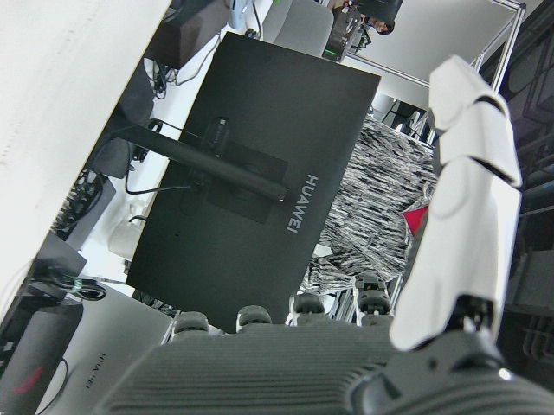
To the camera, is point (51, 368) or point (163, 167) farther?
point (163, 167)

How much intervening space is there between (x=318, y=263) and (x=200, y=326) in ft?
4.532

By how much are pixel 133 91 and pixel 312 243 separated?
0.394 metres

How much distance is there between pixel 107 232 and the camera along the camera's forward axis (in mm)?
863

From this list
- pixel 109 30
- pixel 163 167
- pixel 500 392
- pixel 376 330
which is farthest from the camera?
pixel 163 167

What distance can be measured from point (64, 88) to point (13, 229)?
17.0 cm

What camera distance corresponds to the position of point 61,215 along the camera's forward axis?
0.663m

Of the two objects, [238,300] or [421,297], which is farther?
[238,300]

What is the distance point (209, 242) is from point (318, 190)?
0.217m

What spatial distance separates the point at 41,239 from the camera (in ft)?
1.683

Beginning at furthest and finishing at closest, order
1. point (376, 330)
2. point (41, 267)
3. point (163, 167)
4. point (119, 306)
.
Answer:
1. point (163, 167)
2. point (119, 306)
3. point (41, 267)
4. point (376, 330)

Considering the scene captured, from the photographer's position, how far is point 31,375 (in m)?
0.675

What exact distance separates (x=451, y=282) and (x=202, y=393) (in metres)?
0.065

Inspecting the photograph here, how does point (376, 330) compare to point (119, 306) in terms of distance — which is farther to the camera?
point (119, 306)

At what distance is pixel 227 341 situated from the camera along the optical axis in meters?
0.112

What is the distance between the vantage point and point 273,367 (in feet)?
0.336

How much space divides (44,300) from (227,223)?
1.069 ft

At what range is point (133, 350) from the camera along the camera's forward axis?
808mm

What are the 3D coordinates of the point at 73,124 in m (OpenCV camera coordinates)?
(-0.247, -0.104, 0.482)

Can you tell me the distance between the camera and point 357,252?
1.490 m

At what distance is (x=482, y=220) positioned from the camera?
0.319 ft

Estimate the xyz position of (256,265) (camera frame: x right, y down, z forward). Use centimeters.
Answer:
(-3.8, 9.8, 70.9)

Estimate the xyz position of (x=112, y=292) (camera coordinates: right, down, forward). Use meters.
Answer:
(-0.347, 0.173, 0.844)
